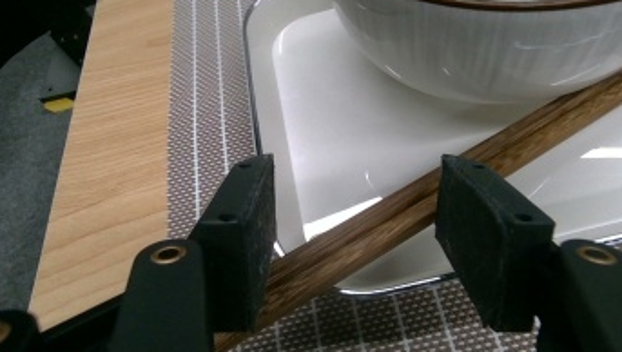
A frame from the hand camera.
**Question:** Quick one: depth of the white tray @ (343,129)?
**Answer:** 15.7 cm.

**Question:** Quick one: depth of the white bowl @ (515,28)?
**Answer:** 8.4 cm.

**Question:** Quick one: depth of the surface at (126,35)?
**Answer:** 21.8 cm.

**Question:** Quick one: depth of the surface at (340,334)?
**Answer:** 12.2 cm.

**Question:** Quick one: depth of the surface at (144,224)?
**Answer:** 15.6 cm.

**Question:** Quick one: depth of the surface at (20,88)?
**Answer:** 124.8 cm.

